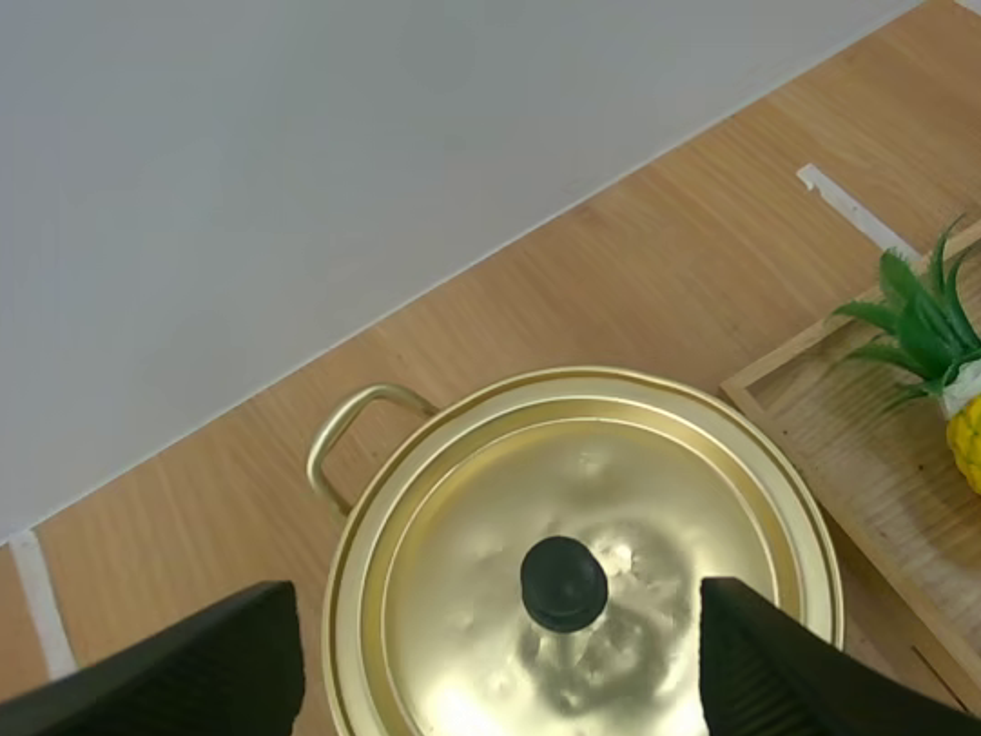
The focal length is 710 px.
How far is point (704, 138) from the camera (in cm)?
40.9
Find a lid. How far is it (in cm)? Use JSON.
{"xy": [570, 715], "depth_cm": 21.8}
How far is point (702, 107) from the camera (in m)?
0.397
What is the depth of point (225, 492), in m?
0.349
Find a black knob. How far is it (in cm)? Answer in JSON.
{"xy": [563, 575], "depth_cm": 20.9}
